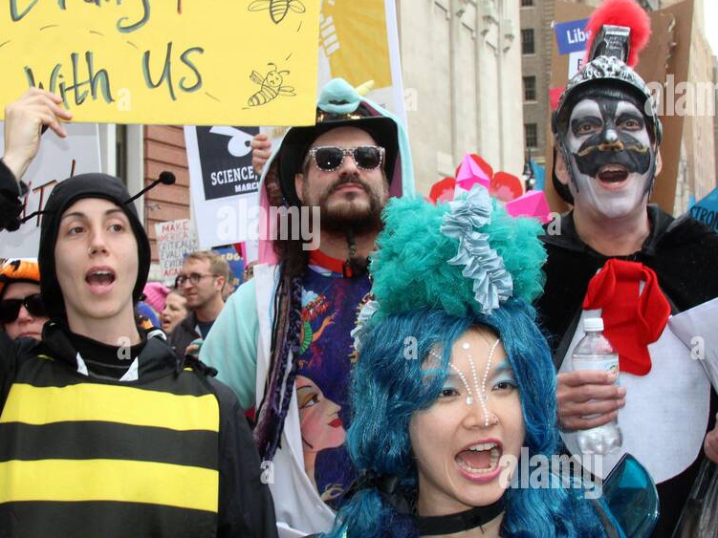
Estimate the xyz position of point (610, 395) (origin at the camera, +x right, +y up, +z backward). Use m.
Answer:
(0.58, -0.29, -2.58)

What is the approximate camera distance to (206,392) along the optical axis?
2565 millimetres

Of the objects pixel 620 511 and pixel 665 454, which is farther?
pixel 665 454

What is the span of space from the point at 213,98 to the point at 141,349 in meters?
0.73

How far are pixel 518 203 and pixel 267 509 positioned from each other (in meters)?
2.28

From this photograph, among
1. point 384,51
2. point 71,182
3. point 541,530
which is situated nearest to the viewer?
point 541,530

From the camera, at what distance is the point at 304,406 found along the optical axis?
119 inches

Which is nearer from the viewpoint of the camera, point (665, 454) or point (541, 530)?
point (541, 530)

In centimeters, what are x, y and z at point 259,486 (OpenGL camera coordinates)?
(-23, -51, -255)

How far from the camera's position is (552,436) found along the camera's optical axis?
2.13 m

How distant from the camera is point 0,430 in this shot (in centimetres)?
243

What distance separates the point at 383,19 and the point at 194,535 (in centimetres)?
249

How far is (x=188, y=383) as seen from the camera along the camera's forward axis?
101 inches

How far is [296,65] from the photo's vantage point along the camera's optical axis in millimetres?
2928

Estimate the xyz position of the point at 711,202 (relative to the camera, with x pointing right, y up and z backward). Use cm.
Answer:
(126, 24, -404)

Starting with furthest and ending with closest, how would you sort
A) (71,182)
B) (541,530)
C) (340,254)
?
(340,254), (71,182), (541,530)

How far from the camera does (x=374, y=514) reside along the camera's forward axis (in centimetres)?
205

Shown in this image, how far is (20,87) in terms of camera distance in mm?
2894

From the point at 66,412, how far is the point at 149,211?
14879mm

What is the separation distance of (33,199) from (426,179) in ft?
90.5

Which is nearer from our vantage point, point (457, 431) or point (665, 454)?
point (457, 431)

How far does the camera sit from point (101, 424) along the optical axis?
7.87 feet

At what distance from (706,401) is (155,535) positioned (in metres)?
1.41
